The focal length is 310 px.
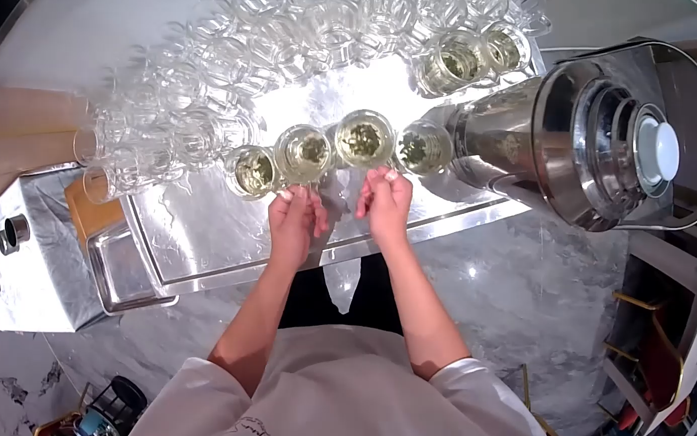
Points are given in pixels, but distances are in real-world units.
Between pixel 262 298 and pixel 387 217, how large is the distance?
198mm

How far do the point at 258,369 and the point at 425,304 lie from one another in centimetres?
25.0

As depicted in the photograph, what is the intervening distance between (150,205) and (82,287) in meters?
0.66

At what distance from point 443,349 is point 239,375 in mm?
280

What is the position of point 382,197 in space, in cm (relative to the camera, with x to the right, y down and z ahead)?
(4.4, -2.6, 39.3)

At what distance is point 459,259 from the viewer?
1362 mm

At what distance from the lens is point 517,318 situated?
1.42 metres

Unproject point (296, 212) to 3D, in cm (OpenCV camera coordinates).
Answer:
(-6.9, -0.7, 40.5)

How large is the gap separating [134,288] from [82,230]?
28.9cm

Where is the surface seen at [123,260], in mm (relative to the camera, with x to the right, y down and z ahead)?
(-738, 142, 818)

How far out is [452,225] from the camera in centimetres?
51.8

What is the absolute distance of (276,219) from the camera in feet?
1.35

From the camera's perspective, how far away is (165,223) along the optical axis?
0.54m

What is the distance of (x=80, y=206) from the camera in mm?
867

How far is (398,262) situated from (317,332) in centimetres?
25.1

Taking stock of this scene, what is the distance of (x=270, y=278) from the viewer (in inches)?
15.83

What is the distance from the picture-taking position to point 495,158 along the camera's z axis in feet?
1.49

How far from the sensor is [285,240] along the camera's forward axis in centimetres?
40.5
